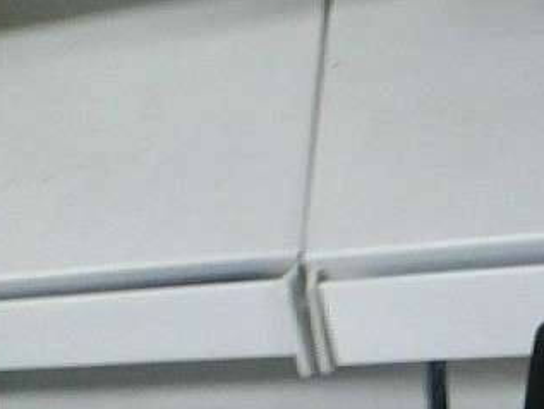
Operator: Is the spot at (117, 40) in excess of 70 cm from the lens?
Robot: Nope.
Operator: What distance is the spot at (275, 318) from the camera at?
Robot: 27.1 cm.
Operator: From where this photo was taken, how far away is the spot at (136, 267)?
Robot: 28.1 cm.
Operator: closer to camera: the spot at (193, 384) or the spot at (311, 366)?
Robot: The spot at (311, 366).
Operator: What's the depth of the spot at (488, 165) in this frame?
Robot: 26.3 cm.
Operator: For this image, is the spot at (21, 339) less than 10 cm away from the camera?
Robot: Nope.
